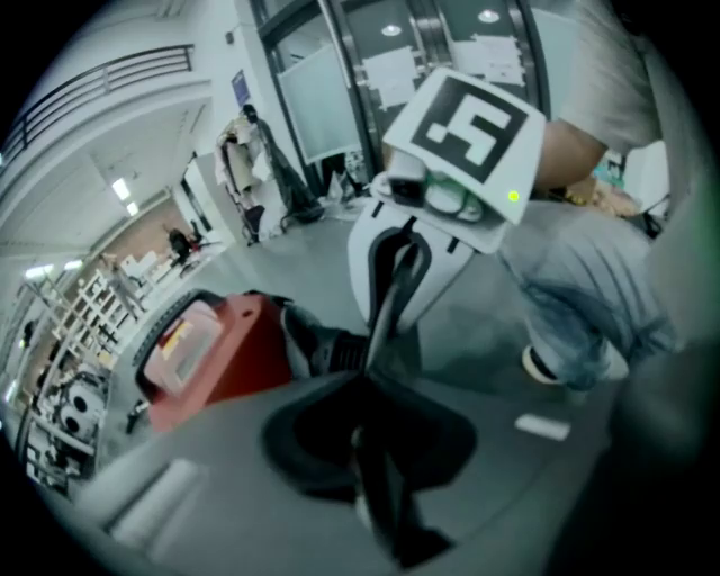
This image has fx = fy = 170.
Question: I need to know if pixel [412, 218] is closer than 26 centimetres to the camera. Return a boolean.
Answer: true

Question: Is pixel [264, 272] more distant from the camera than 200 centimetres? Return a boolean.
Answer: false

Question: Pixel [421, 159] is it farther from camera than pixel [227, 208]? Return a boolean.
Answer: false

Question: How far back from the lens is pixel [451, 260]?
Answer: The camera's distance to pixel [451, 260] comes out to 12.3 centimetres.

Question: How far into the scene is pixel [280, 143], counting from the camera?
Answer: The camera is separated from pixel [280, 143] by 150.9 centimetres.

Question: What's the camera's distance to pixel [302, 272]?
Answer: In this image, the depth of pixel [302, 272] is roughly 98.9 centimetres.

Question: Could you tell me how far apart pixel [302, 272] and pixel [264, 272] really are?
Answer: In the real scene, pixel [302, 272] and pixel [264, 272] are separated by 35.4 centimetres, point to point.

